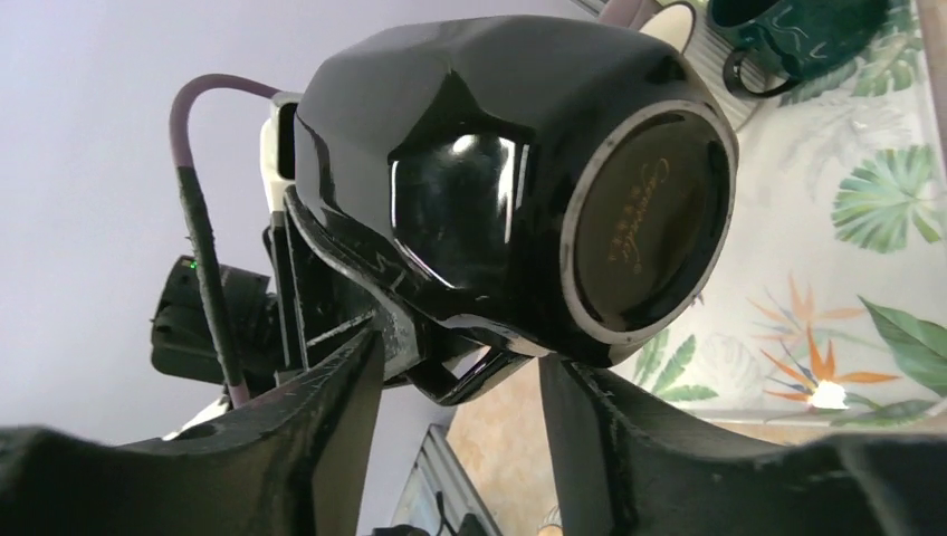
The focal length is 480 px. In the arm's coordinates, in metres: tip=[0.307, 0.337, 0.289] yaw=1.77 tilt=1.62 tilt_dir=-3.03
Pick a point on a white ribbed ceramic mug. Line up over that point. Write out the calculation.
White ribbed ceramic mug: at (679, 27)
Spot straight below the gripper: (910, 504)
Gap right in the image ≈ 0.083 m, ignoring height (the point only appears left of the landing spot because of the viewpoint)
Gap up in the image ≈ 0.314 m
Image right, in the arm's axes = (cos(yaw), sin(yaw)) = (cos(1.77), sin(1.77)) = (-0.198, 0.980)
Image up, in the arm's axes = (-sin(yaw), cos(yaw)) = (-0.980, -0.198)
Move = gap right · image right + gap up · image up = 0.083 · (-0.198, 0.980) + 0.314 · (-0.980, -0.198) = (-0.324, 0.019) m
Goal = tip + move = (0.307, 0.337) + (-0.324, 0.019) = (-0.017, 0.356) m
Distance to move = √((-0.324)² + 0.019²) = 0.325 m
Lined up already (within 0.02 m)? 0.325 ≥ 0.02, so no
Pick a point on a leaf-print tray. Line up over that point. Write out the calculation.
Leaf-print tray: at (806, 343)
Spot straight below the gripper: (910, 504)
Gap right in the image ≈ 0.002 m
Gap up in the image ≈ 0.100 m
Image right, in the arm's axes = (cos(yaw), sin(yaw)) = (cos(1.77), sin(1.77)) = (-0.198, 0.980)
Image up, in the arm's axes = (-sin(yaw), cos(yaw)) = (-0.980, -0.198)
Move = gap right · image right + gap up · image up = 0.002 · (-0.198, 0.980) + 0.100 · (-0.980, -0.198) = (-0.098, -0.018) m
Goal = tip + move = (0.307, 0.337) + (-0.098, -0.018) = (0.209, 0.319) m
Distance to move = √((-0.098)² + (-0.018)²) = 0.100 m
Lined up already (within 0.02 m)? 0.100 ≥ 0.02, so no
